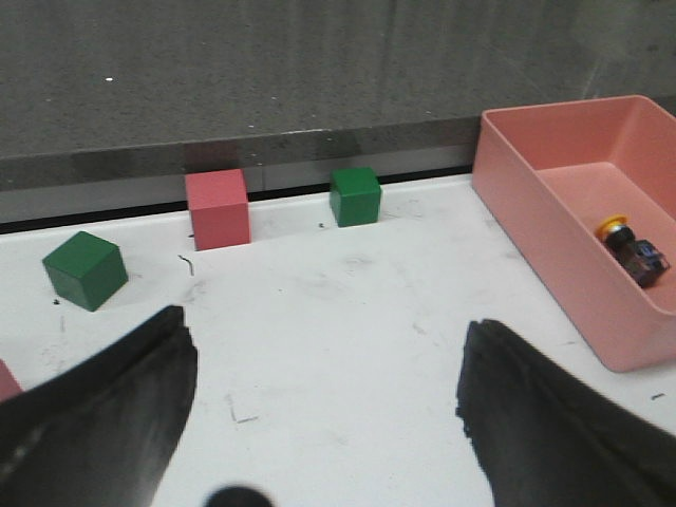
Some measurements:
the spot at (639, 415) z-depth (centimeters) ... 45
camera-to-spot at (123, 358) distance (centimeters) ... 8
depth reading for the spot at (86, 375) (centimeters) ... 8
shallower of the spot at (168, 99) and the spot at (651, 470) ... spot at (651, 470)
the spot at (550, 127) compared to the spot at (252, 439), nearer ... spot at (252, 439)
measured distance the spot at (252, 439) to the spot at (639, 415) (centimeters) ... 33
